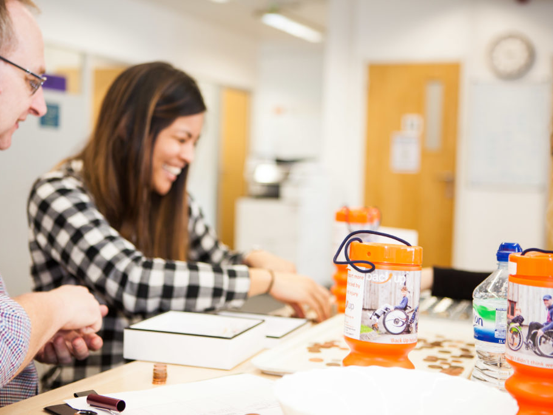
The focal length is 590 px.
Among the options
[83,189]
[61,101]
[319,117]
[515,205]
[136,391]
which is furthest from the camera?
[319,117]

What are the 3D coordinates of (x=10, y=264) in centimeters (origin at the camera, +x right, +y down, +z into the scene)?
(-154, 33, 342)

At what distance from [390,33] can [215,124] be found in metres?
2.53

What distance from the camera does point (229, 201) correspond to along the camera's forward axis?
7.63 m

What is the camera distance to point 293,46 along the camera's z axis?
797 cm

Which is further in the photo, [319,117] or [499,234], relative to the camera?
[319,117]

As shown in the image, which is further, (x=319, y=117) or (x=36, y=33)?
(x=319, y=117)

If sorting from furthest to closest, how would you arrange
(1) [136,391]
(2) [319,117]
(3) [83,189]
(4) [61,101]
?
(2) [319,117] > (4) [61,101] > (3) [83,189] > (1) [136,391]

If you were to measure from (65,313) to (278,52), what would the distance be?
24.5 feet

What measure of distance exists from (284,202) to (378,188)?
0.92 metres

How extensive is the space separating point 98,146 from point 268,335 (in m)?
0.70

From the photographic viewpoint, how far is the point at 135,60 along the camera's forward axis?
594 cm

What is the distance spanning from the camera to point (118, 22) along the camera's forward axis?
5.67 m

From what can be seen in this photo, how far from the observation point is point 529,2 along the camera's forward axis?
508 cm

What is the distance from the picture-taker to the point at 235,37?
745cm

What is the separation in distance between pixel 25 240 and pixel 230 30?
181 inches

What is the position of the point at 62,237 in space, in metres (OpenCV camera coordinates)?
(-0.50, 0.07, 1.38)

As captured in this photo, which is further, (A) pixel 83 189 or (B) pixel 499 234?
(B) pixel 499 234

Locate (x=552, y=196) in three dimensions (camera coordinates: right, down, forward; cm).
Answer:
(73, -3, 157)

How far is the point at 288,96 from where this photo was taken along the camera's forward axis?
317 inches

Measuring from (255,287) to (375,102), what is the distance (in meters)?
4.45

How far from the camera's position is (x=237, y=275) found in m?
1.41

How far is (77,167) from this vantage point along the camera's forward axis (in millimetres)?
1565
